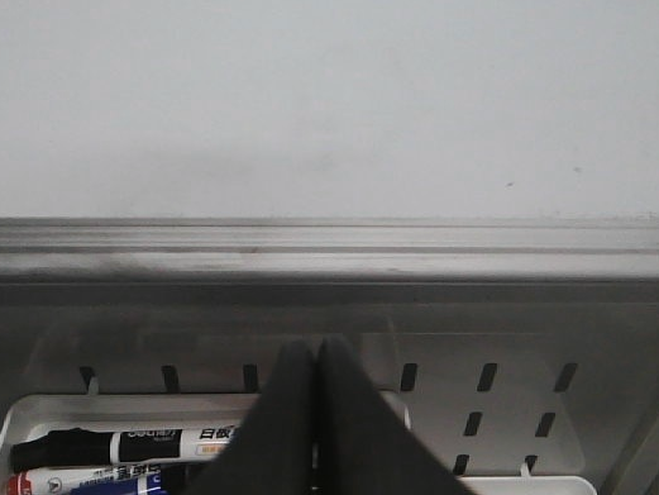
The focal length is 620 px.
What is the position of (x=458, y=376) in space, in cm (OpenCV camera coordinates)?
(6.4, 6.4, 31.2)

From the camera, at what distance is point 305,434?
83 mm

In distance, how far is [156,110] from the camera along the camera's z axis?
7.85 inches

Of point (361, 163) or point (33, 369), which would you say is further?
point (33, 369)

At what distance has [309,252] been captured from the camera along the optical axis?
0.194m

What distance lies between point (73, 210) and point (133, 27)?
0.063 meters

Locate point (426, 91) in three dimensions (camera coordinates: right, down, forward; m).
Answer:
(0.032, -0.051, 0.202)

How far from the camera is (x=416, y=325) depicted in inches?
10.91

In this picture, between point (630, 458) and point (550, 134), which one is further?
point (630, 458)

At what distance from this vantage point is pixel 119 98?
7.83 inches

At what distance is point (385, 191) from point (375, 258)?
0.022 m

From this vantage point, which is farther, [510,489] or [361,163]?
[510,489]

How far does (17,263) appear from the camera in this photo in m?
0.192

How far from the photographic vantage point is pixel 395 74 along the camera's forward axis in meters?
0.202

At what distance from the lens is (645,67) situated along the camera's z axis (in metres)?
0.204

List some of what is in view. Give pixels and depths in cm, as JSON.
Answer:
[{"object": "black marker", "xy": [123, 446], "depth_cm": 29.9}, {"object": "slotted grey panel", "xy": [502, 389], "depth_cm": 32.0}]

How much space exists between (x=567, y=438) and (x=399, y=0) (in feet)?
0.861

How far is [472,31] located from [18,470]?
282 millimetres
